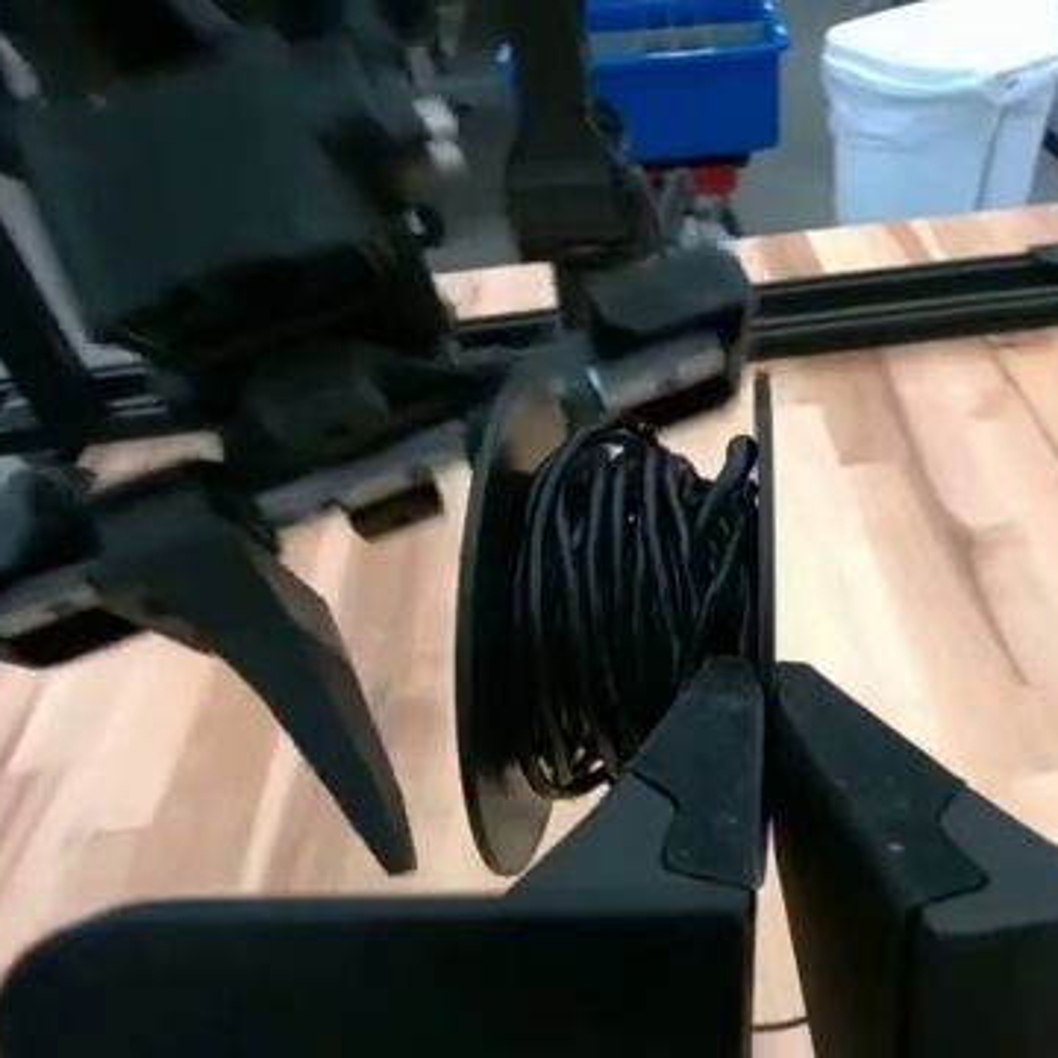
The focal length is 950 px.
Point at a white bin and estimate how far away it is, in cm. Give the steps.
Position in the image: (941, 69)
Opposite edges: (830, 117), (1053, 98)
Size in the image = √((1053 − 830)² + (117 − 98)²) = 224 px
Physical size ≈ 39.0 cm
Distance = focal length × physical size / size in the image = 950 × 39.0 / 224 = 165.4 cm
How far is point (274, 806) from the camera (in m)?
0.426
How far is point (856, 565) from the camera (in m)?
0.507
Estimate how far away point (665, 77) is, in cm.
185.5
